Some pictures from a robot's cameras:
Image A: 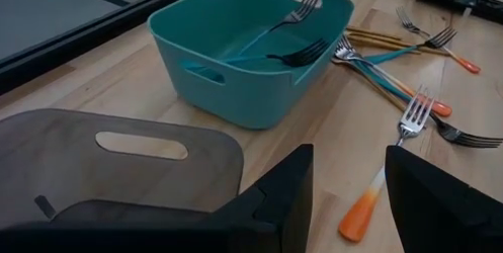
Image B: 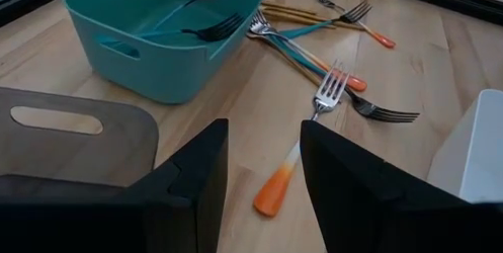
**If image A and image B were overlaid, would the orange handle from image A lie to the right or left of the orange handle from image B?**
right

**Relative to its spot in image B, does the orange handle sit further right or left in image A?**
right

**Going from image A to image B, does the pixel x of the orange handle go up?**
no

